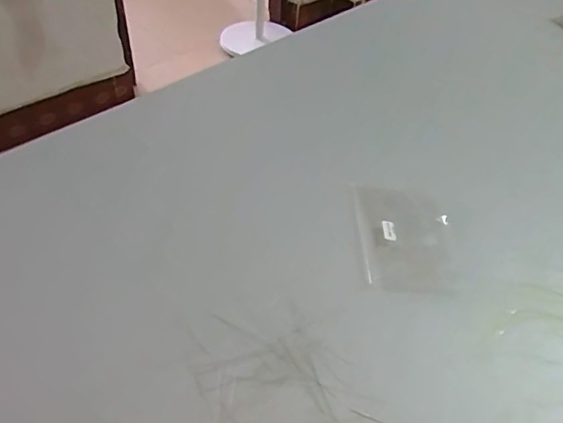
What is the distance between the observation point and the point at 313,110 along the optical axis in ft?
2.180

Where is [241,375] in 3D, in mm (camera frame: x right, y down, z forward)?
(-25, 103, 294)

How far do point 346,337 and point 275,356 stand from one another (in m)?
0.050

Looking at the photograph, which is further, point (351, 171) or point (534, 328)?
point (351, 171)

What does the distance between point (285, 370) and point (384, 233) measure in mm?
136

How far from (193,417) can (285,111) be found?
46.0 centimetres

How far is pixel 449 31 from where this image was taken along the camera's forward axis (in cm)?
67.9

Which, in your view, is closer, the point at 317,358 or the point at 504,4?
the point at 317,358

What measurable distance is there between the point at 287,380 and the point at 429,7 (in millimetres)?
606

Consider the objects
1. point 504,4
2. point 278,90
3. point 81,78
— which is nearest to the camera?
point 278,90

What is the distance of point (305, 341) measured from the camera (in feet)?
1.023

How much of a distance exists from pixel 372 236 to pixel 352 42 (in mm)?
370

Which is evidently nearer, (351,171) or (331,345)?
(331,345)

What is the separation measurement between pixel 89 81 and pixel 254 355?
1453 millimetres

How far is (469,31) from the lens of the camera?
0.679 meters

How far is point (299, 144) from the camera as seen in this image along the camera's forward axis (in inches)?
27.22

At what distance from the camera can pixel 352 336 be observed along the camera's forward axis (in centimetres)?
31.8

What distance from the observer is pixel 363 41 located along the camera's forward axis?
2.137 ft

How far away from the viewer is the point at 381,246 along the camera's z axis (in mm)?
371

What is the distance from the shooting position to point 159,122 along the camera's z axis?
550 millimetres

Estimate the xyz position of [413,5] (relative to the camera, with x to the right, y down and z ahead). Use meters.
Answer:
(0.194, -0.301, 0.688)

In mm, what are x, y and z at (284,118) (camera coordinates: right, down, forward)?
(4, -130, 655)

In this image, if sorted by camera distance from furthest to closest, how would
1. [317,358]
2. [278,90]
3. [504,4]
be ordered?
[504,4] → [278,90] → [317,358]
